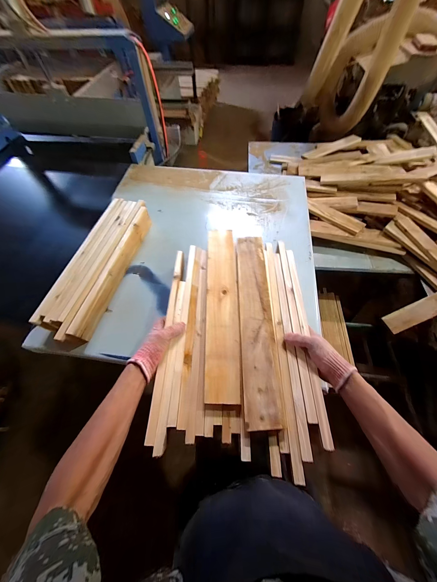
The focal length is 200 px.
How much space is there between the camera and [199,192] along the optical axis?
2.990 ft

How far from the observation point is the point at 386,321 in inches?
34.95

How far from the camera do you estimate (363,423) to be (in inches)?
14.80

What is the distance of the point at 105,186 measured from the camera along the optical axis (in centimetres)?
108.6

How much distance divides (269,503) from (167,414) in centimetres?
21.9

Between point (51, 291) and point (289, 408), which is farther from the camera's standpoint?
point (51, 291)

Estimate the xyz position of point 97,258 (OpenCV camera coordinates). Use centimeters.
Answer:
(-37.5, -10.1, 63.3)

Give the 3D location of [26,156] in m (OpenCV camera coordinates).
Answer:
(-1.153, -0.807, 1.227)

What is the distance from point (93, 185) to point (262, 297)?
1074 mm

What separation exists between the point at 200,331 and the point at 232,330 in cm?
8.1

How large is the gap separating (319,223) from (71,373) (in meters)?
1.735

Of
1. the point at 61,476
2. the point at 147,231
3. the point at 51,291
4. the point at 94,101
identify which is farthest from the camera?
the point at 94,101

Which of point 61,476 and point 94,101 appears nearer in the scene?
point 61,476

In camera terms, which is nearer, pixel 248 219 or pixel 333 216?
pixel 248 219

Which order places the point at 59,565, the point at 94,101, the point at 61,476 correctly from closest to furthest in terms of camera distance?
the point at 59,565 → the point at 61,476 → the point at 94,101

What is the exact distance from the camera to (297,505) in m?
0.281

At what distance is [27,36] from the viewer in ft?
2.786

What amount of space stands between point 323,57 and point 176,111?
117.8 centimetres

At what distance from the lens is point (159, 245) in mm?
748

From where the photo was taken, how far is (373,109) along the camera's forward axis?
1557 millimetres

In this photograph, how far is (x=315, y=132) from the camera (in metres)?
1.739

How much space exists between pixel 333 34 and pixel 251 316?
6.626 ft

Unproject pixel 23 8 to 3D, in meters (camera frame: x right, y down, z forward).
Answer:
(-0.770, -1.121, 0.810)
